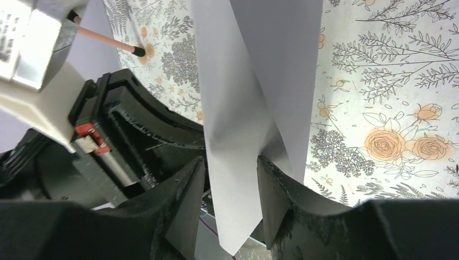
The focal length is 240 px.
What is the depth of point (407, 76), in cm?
23.4
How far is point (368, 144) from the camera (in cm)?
28.3
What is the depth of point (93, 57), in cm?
64.1
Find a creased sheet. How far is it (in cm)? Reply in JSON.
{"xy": [241, 132], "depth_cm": 15.3}
